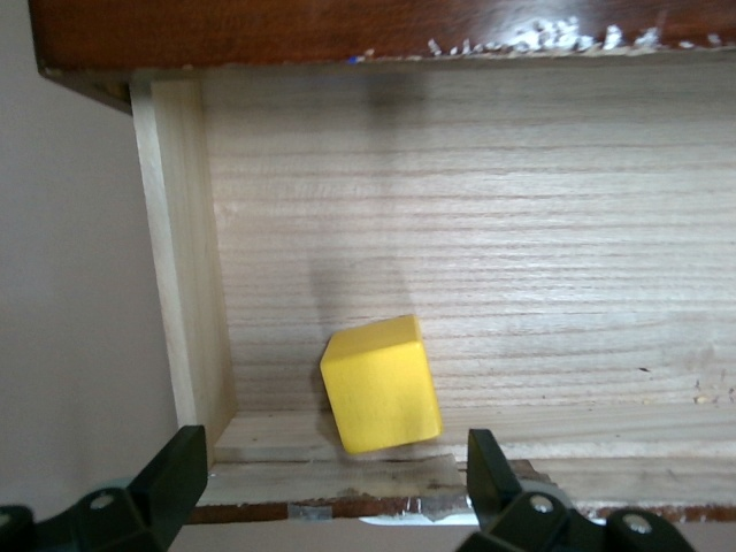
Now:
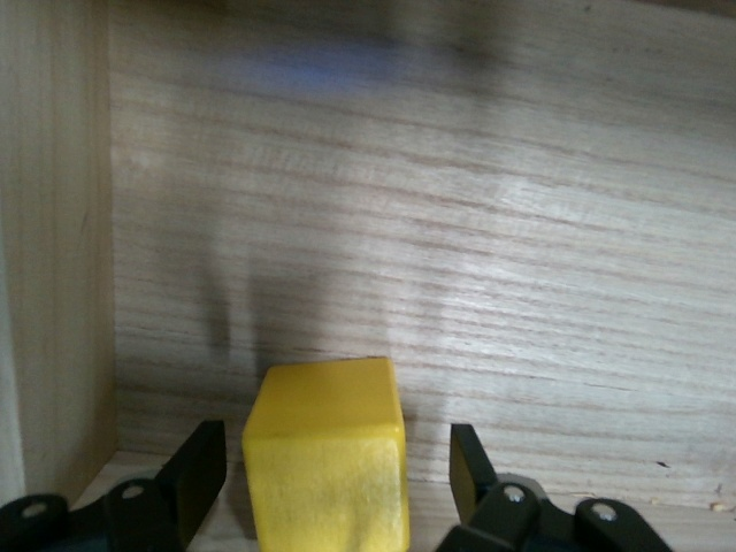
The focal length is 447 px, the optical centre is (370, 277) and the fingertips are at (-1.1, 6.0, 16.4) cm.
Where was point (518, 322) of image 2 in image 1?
[502, 274]
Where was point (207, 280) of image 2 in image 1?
[283, 279]
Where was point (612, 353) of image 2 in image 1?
[579, 286]
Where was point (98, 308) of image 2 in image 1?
[217, 308]
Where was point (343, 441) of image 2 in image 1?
[385, 355]
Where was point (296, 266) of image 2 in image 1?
[340, 259]
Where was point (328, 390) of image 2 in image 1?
[373, 335]
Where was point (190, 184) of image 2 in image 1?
[264, 217]
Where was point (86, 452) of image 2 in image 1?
[221, 406]
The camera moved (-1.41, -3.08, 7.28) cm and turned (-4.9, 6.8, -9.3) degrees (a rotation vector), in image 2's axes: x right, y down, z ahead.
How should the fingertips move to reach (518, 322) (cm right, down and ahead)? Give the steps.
Match in image 1: (502, 274)
Lens distortion: small
Without the rotation = (502, 274) rotated by (4.9, -6.8, 9.3) degrees = (448, 253)
Parallax in x = 448 − 518 = -70 px
Pixels from centre = 448 − 370 = 78 px
Depth = (focal length × move right − pixels from centre × move ahead) / parallax = (447 × (-1.41) − 78 × 7.28) / (-70) = (-630.27 − 567.84) / (-70) = -1198.11 / (-70) = 17.1 cm
Right of the camera = (x − centre x) × depth / focal length = (518 − 370) × 17.1 / 447 = 5.7 cm
Down from the camera = (y − centre y) × depth / focal length = (322 − 277) × 17.1 / 447 = 1.7 cm
From the fingertips = (right, down, depth) − fingertips = (5.7, 1.7, 17.1) − (-1.1, 6.0, 16.4) = (6.8, -4.3, 0.7) cm
If I closed now, would that point be between the fingertips? no
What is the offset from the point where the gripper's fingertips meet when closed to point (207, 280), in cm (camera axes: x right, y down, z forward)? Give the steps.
Match in image 1: (283, 279)
Lens distortion: small
Without the rotation = (283, 279) rotated by (4.9, -6.8, 9.3) degrees = (230, 221)
Parallax in y = 221 − 280 = -59 px
Pixels from centre = 221 − 277 = -56 px
Depth = (focal length × move down − pixels from centre × move ahead) / parallax = (447 × (-3.08) − (-56) × 7.28) / (-59) = (-1376.76 − (-407.68)) / (-59) = -969.08 / (-59) = 16.4 cm
Right of the camera = (x − centre x) × depth / focal length = (207 − 370) × 16.4 / 447 = -6.0 cm
Down from the camera = (y − centre y) × depth / focal length = (280 − 277) × 16.4 / 447 = 0.1 cm
From the fingertips = (right, down, depth) − fingertips = (-6.0, 0.1, 16.4) − (-1.1, 6.0, 16.4) = (-4.9, -5.9, 0.0) cm
If I closed now, would that point be between the fingertips? no
